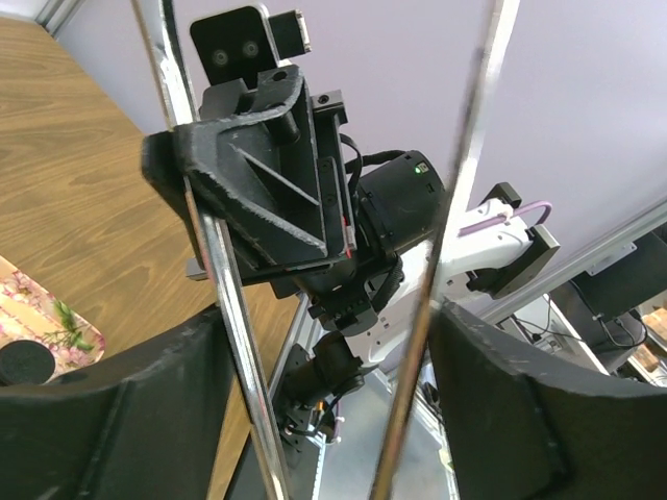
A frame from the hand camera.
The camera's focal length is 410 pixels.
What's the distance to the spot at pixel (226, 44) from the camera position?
Estimated at 23.3 centimeters.
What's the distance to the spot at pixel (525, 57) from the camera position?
Estimated at 73.5 centimeters.
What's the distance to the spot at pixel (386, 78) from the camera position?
Estimated at 76.0 centimeters.
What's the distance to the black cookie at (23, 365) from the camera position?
Estimated at 35.2 centimeters.
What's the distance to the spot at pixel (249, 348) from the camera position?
Estimated at 11.4 centimeters.
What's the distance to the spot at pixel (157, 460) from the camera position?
Estimated at 8.1 centimeters.
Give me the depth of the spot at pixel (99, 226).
Roughly 54.7 centimeters.
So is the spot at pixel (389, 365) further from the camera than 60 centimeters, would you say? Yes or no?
yes
